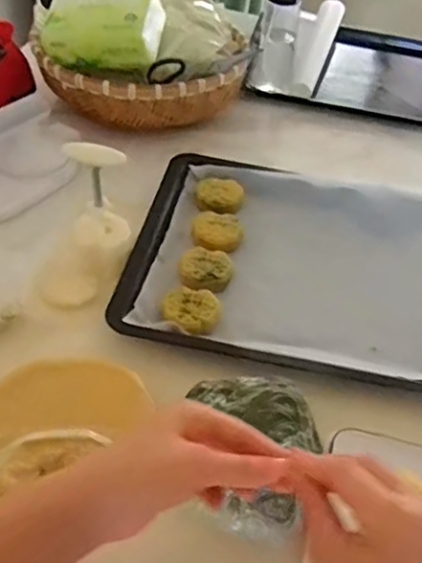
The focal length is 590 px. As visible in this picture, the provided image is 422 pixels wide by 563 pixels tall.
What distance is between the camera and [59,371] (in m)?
0.545

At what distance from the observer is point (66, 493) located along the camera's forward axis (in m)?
0.320

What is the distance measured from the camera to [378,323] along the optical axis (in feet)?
2.068

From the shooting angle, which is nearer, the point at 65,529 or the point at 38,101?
the point at 65,529

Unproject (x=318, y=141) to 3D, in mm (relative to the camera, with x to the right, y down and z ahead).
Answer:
(163, -211, 905)

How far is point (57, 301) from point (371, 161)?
49.6 cm

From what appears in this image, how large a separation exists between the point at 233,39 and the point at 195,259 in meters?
0.439

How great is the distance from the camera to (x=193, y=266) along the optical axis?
2.150 feet

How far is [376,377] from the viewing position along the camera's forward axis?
1.909 feet

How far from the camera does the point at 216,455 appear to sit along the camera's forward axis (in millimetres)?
353

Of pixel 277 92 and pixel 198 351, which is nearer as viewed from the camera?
pixel 198 351

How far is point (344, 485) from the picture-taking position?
12.48 inches

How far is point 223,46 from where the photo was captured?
0.858 meters

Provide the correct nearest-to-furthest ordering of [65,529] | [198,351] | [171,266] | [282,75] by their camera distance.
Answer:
[65,529] → [198,351] → [171,266] → [282,75]

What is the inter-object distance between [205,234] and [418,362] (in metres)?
0.279

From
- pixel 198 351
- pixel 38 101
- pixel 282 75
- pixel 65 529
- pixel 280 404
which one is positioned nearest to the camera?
pixel 65 529

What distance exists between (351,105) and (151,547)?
2.614 ft

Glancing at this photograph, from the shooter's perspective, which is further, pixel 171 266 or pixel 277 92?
pixel 277 92

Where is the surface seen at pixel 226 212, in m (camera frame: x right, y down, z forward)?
(0.020, -0.085, 0.739)

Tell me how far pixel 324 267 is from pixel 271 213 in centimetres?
10.7

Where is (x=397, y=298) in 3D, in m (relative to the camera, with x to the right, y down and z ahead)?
(0.209, 0.019, 0.651)

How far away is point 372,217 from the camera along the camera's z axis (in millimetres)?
735

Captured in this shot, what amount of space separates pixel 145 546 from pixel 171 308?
240mm
